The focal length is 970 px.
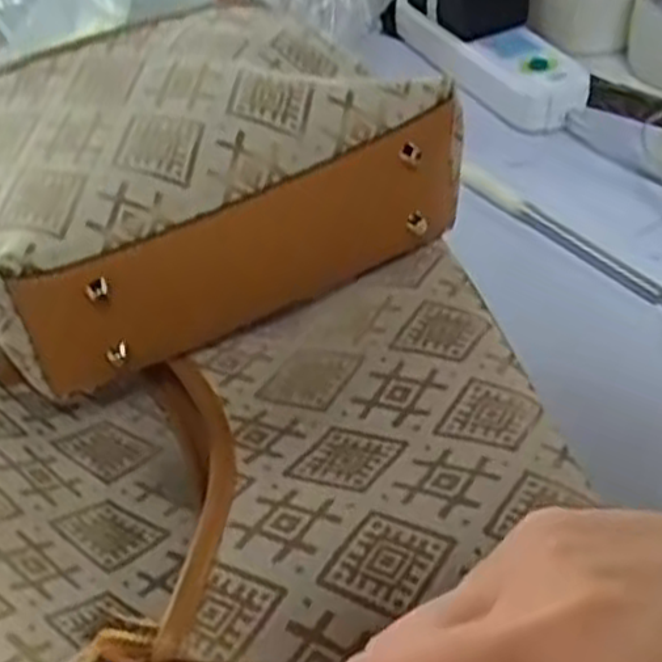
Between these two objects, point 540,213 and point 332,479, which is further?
point 540,213

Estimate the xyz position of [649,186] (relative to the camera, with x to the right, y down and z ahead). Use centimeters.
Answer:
(18.1, -8.2, 55.2)

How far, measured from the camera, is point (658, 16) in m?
0.606

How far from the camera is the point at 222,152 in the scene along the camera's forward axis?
1.165ft

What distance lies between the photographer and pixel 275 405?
1.204 ft

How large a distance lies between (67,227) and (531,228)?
288 millimetres

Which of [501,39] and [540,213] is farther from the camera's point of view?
[501,39]

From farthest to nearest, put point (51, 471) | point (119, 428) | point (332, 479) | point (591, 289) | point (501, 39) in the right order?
point (501, 39)
point (591, 289)
point (119, 428)
point (51, 471)
point (332, 479)

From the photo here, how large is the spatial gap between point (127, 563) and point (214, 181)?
0.142m

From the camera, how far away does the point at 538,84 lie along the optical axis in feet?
1.927

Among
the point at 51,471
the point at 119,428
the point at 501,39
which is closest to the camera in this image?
the point at 51,471

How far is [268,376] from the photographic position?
0.380 m

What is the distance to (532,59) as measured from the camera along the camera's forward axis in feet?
1.984

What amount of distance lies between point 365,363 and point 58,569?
5.35 inches

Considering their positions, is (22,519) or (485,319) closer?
(22,519)

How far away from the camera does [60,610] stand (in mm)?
315

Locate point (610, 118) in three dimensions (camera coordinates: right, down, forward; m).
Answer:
(0.174, -0.132, 0.603)

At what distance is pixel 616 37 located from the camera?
64.3 cm

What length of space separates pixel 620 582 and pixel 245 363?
0.671 ft

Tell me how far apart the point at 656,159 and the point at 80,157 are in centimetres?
34.5

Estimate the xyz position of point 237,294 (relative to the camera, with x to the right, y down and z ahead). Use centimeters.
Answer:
(-3.8, -1.5, 39.5)

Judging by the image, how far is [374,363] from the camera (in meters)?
0.377

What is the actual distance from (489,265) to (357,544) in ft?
0.905
